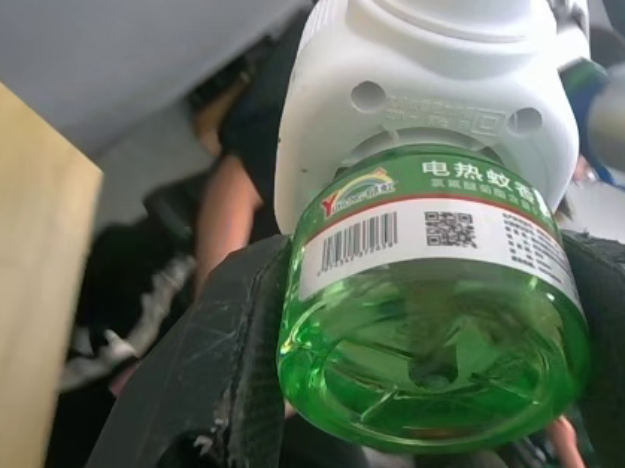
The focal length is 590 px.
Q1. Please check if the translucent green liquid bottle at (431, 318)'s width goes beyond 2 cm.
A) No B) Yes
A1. B

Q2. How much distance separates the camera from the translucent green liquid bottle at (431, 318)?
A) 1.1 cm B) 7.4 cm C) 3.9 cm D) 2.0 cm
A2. B

